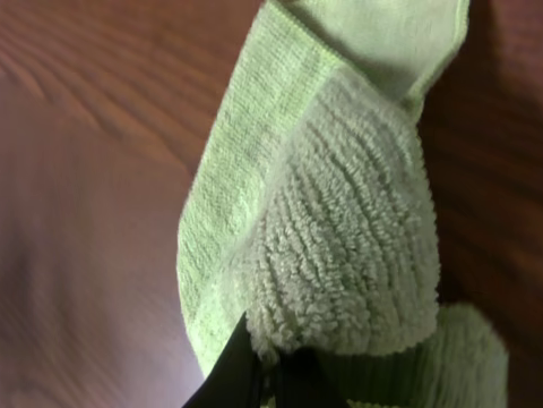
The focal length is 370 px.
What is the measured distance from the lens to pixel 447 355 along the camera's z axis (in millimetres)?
147

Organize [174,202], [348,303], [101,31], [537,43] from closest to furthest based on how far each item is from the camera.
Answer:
[348,303], [537,43], [174,202], [101,31]

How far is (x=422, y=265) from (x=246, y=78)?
13.6cm

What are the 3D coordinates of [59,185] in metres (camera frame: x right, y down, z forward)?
(-0.157, -0.014, 0.269)

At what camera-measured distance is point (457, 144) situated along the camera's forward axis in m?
0.158

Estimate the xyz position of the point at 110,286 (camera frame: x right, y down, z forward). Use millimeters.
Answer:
(-106, 54, 240)

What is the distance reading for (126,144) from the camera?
0.793 ft

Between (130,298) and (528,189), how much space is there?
0.722 feet

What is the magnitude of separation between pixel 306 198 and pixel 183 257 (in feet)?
0.420

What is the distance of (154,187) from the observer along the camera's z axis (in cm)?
22.9

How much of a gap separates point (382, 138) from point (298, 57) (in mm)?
94

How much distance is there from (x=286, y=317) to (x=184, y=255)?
0.136 metres

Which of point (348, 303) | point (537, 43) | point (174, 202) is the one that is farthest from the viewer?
point (174, 202)

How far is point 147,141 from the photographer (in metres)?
0.234

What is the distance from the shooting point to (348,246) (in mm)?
90

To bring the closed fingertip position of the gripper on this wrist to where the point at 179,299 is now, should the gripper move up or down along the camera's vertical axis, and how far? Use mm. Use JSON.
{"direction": "down", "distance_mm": 22}

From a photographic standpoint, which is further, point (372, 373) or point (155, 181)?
point (155, 181)

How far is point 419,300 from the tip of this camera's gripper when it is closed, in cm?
4.2

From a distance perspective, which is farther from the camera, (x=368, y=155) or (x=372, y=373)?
(x=372, y=373)

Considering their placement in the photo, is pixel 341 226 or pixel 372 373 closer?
pixel 341 226

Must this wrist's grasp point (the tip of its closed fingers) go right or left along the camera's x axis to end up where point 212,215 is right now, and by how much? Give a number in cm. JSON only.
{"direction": "left", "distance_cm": 3.1}

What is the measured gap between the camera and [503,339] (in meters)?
0.146

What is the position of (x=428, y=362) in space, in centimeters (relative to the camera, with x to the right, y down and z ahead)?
(6.3, 6.4, 14.8)

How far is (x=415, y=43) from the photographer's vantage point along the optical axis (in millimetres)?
161

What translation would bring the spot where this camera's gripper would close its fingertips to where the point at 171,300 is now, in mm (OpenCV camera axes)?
(-58, 23, 123)

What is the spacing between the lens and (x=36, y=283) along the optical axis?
272 millimetres

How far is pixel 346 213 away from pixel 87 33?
26.5 cm
